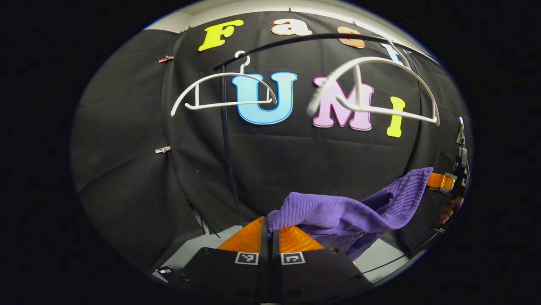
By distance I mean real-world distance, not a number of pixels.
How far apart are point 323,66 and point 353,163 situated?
23.01 inches

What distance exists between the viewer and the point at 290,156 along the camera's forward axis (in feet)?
2.280

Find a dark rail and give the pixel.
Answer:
(304,38)

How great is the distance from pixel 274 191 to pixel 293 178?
164 mm

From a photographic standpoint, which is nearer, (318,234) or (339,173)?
(318,234)

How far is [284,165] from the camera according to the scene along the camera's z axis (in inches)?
28.31

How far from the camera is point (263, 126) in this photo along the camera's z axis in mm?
660

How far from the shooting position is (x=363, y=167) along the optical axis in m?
0.610

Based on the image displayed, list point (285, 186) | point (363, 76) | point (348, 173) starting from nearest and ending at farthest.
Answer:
point (363, 76), point (348, 173), point (285, 186)

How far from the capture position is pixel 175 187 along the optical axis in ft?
2.588

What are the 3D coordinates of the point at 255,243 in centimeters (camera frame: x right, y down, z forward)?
(-1.1, 7.4, 7.9)

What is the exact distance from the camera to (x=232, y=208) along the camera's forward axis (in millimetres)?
932

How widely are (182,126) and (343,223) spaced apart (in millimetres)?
902

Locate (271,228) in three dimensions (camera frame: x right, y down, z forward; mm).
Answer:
(1, 73, 104)

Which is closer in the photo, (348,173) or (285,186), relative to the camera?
(348,173)

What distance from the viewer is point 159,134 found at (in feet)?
2.082

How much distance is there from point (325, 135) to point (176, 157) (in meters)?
0.939

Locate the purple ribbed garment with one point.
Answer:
(338, 210)

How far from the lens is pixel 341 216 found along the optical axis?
0.125 m
